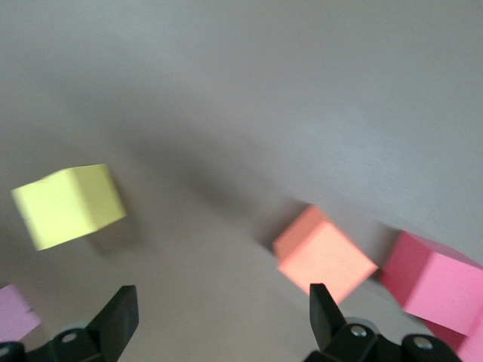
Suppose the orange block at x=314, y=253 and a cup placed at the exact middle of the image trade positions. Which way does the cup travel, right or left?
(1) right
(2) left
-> 1
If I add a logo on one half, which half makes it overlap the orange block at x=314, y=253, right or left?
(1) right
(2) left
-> 1
